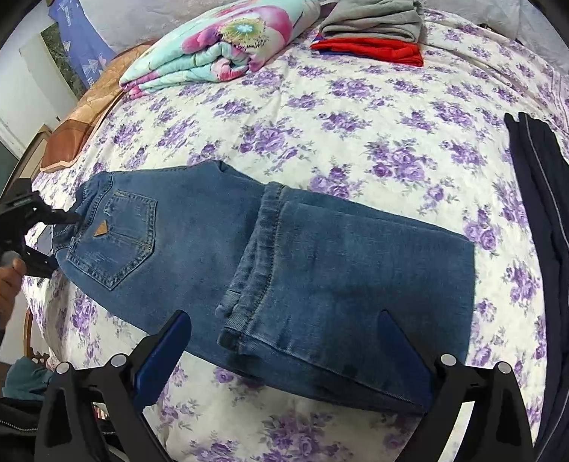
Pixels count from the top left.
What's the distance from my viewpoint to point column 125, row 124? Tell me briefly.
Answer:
Depth: 14.5 inches.
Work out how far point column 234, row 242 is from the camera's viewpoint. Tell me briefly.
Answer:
It's 7.0 inches away.
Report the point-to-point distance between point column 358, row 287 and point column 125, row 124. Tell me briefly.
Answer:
Straight line: 20.5 inches.
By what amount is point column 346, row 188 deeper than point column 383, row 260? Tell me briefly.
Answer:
Roughly 2.5 inches farther from the camera.
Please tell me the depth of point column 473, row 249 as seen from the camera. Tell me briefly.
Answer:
Roughly 5.4 inches from the viewpoint.
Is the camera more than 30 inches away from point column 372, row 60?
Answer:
nope
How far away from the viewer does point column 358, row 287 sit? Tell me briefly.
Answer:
Somewhere near 5.6 inches.
